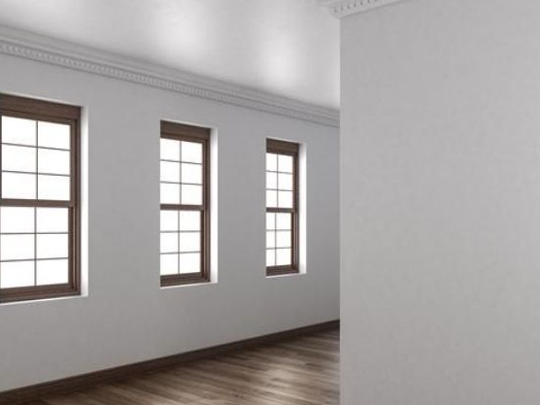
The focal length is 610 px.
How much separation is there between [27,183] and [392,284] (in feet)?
10.0

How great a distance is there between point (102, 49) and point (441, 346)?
3.57 meters

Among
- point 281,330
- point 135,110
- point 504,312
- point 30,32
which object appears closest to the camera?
point 504,312

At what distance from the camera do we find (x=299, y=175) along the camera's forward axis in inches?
314

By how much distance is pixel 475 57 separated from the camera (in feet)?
11.9

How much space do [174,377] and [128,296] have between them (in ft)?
2.85

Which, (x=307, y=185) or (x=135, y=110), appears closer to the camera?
(x=135, y=110)

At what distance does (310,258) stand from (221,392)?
3101 mm

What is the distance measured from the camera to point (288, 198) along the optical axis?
789cm

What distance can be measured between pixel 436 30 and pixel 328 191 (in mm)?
4667

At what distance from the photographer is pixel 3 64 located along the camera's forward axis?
463 centimetres

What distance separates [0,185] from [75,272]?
41.3 inches

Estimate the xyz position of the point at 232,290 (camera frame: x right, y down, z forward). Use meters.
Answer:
(-0.42, 0.98, 6.72)

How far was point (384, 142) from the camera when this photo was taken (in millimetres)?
3978

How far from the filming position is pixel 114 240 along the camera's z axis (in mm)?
5460

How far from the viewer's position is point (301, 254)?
26.0ft

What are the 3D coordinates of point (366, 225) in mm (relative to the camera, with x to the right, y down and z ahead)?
(612, 153, 4038)

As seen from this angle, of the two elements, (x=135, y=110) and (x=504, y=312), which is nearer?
(x=504, y=312)

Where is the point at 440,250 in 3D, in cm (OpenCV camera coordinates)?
(99, 28, 373)

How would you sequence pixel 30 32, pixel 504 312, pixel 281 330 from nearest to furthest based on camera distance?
pixel 504 312 < pixel 30 32 < pixel 281 330

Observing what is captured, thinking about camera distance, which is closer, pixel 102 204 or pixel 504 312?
pixel 504 312

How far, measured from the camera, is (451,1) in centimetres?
372

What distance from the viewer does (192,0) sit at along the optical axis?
4.10 meters
